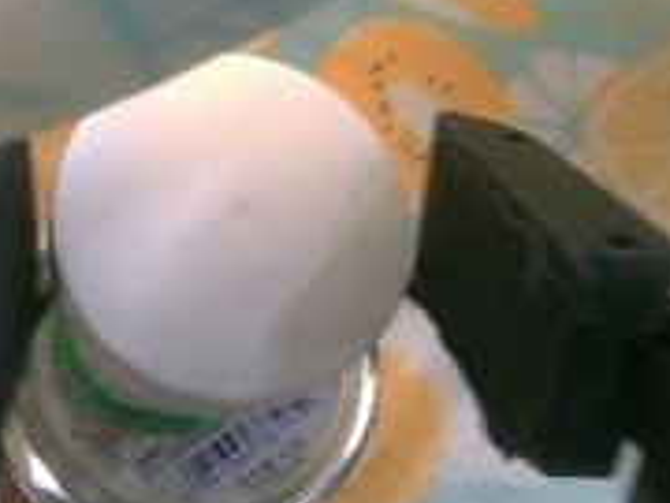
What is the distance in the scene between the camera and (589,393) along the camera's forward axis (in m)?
0.082

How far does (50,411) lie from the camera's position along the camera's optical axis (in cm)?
12.2

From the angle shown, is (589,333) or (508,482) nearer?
(589,333)

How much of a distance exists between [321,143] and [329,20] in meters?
0.116

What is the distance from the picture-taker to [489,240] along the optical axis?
0.088m

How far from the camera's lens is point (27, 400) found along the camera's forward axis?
0.403 ft

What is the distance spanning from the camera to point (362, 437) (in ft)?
0.448

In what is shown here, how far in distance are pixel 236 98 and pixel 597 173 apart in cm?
13.5

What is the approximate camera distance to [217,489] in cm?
12.6

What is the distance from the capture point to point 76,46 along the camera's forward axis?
6.5 cm

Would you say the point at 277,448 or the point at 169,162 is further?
the point at 277,448

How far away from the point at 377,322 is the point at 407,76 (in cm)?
12.2

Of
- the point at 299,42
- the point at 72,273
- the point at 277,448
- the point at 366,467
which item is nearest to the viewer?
the point at 72,273

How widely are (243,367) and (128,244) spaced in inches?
0.64

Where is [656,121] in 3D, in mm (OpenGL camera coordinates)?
(72, 30, -202)

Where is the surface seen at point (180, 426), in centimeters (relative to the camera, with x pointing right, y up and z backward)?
(-2.4, -2.7, -12.5)

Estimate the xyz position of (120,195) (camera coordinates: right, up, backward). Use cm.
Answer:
(-2.1, 0.6, -7.7)

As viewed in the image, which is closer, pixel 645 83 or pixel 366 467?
pixel 366 467

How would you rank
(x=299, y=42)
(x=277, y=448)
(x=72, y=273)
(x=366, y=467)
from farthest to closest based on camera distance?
(x=299, y=42)
(x=366, y=467)
(x=277, y=448)
(x=72, y=273)

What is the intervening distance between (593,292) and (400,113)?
11.9 centimetres

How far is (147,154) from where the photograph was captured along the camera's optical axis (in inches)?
3.11

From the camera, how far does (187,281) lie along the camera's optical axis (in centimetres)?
7.7
